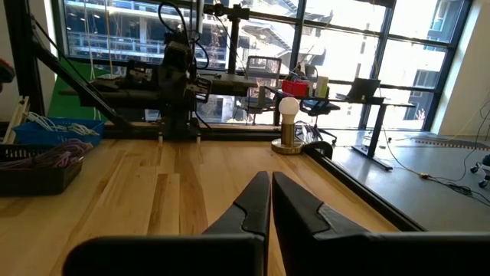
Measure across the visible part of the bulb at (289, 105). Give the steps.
Actual size ~ 7.7 cm
Endpoints: (289, 96), (289, 123)
Apparent size = 123 - 96 = 27 px
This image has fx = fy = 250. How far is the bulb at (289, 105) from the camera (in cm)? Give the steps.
Depth = focal length * actual size / apparent size = 250 * 7.7 / 27 = 71.3 cm
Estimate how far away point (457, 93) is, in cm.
439.1
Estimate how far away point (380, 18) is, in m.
3.792
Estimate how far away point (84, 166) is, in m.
0.516
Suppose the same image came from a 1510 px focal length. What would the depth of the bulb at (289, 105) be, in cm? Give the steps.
Depth = focal length * actual size / apparent size = 1510 * 7.7 / 27 = 430.6 cm
